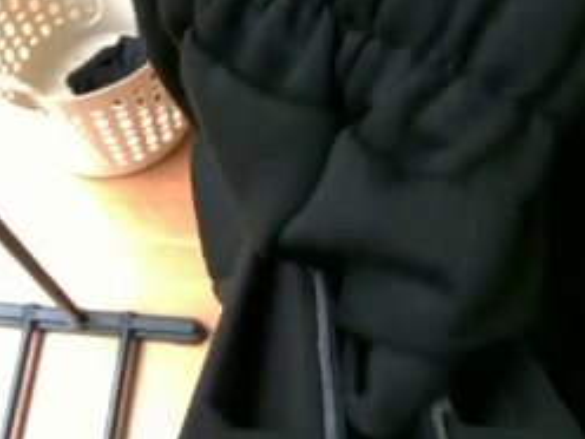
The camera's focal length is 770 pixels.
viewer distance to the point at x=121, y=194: 142 centimeters
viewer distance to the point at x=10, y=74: 138 centimeters
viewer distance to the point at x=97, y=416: 125 centimeters
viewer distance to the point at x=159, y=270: 135 centimeters
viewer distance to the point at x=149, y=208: 141 centimeters
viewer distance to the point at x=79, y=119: 117 centimeters
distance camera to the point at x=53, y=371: 129 centimeters
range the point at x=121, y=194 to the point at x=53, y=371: 34 centimeters
